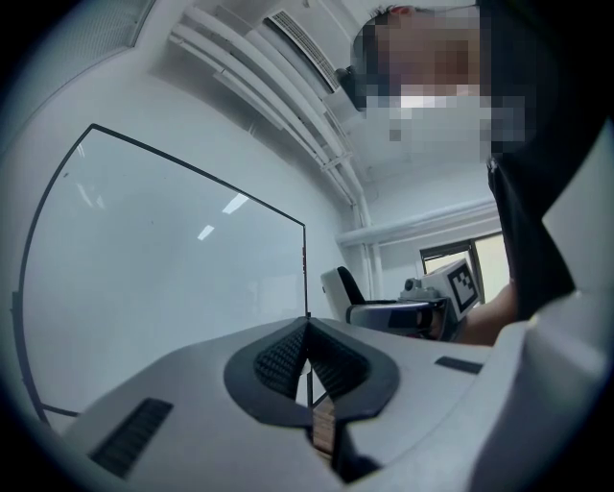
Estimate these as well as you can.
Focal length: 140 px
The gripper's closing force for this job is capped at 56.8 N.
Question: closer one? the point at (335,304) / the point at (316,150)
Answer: point at (335,304)

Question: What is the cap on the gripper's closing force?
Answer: The closing force is capped at 56.8 N.

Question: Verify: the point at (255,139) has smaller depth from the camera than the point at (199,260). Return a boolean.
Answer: false

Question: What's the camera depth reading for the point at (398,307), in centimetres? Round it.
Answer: 13

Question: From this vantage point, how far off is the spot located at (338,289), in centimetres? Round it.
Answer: 17

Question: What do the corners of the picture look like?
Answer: Dark, with a rounded fisheye edge

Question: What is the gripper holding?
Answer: Nothing visible

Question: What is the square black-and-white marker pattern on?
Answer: A light-coloured, box-shaped device

